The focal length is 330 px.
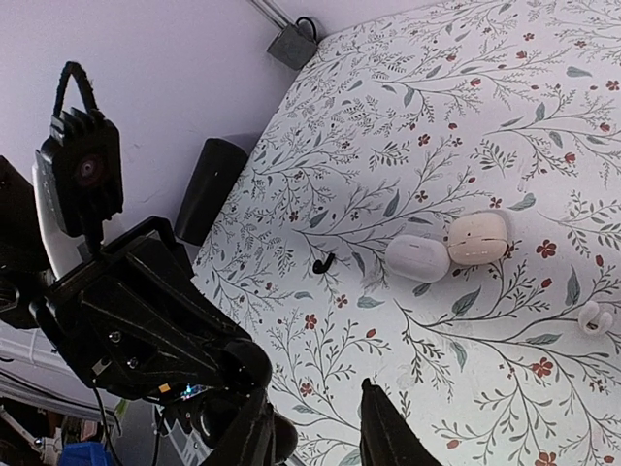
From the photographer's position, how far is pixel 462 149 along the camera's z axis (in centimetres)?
32.5

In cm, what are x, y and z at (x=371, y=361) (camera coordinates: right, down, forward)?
(5.6, 12.4, 29.4)

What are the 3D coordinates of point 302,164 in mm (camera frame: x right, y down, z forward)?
(-15, -104, 514)

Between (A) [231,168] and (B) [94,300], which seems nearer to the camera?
(B) [94,300]

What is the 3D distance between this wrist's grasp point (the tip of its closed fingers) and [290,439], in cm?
3.0

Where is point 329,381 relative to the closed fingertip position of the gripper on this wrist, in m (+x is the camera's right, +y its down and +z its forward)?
(0.017, 0.100, 0.219)

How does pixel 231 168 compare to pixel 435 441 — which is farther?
pixel 231 168

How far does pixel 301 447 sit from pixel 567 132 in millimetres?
413

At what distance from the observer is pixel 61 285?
13.5 cm

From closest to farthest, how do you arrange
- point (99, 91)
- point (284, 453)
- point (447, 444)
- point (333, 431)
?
point (284, 453)
point (447, 444)
point (333, 431)
point (99, 91)

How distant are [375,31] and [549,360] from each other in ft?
2.02

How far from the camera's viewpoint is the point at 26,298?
18.7 cm

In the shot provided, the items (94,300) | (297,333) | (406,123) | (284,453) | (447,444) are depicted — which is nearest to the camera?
(284,453)

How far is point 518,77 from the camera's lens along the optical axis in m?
0.30

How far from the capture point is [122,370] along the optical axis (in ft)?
0.48

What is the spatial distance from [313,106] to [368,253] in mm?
342

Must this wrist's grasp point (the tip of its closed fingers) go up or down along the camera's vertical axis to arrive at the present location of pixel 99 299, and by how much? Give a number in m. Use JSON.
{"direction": "up", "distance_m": 0.020}

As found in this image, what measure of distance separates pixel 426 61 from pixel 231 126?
1.452ft

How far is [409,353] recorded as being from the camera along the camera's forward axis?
0.27 metres

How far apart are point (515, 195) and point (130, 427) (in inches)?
30.08

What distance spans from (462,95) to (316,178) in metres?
0.23

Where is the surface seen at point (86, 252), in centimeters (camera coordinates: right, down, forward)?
(-12.4, 1.2, 15.3)

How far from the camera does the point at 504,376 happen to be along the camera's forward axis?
209mm

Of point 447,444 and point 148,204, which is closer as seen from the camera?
point 447,444

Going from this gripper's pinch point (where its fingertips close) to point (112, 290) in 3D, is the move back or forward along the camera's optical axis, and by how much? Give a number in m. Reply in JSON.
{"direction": "forward", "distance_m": 0.042}

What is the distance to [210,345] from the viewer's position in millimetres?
131

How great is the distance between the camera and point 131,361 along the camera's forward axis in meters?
0.15
